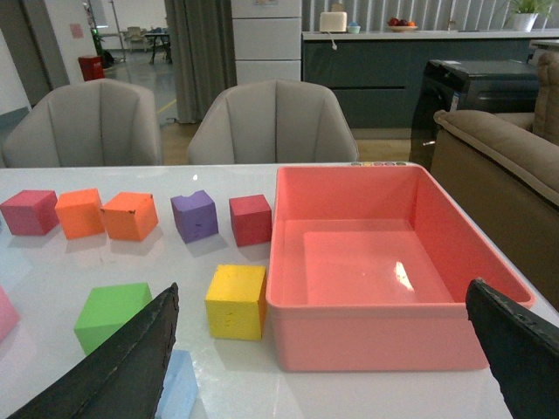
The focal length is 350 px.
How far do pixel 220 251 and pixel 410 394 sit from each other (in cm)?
33.5

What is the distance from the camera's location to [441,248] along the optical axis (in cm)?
49.1

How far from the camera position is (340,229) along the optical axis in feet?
1.979

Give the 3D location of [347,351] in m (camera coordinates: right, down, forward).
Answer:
(0.067, 0.138, 0.346)

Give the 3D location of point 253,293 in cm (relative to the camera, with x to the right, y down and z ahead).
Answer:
(-2.9, 8.8, 38.3)

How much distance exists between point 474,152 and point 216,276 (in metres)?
1.316

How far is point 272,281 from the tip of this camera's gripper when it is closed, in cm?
25.5

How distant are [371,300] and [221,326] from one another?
0.197 m

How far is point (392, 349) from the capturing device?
1.124ft

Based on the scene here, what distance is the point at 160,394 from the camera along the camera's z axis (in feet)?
0.290

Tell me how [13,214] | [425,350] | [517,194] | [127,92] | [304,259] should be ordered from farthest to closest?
1. [517,194]
2. [127,92]
3. [13,214]
4. [304,259]
5. [425,350]

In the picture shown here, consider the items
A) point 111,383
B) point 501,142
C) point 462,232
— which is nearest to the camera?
point 111,383

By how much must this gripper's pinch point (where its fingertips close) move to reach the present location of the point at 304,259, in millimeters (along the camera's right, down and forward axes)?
(29, 48, 434)

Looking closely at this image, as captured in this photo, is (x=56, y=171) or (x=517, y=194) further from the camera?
(x=517, y=194)

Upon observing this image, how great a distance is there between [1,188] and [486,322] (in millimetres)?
979

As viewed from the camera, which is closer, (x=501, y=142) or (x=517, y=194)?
(x=517, y=194)

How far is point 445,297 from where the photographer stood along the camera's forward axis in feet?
1.495

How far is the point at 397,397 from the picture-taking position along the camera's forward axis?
0.344 meters

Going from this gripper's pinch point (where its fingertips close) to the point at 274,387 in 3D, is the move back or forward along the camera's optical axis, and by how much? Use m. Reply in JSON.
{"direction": "forward", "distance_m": 0.256}

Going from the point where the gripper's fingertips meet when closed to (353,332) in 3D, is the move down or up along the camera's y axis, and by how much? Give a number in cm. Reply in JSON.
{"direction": "down", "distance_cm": 9.0}

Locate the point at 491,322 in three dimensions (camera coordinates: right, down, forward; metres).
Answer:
(0.054, 0.028, 0.088)

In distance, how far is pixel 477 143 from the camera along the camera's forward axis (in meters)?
1.352

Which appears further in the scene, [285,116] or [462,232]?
[285,116]

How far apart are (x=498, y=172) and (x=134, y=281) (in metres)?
1.241

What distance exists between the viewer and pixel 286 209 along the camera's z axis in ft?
2.004

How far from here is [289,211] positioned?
0.625 m

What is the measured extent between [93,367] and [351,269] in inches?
18.40
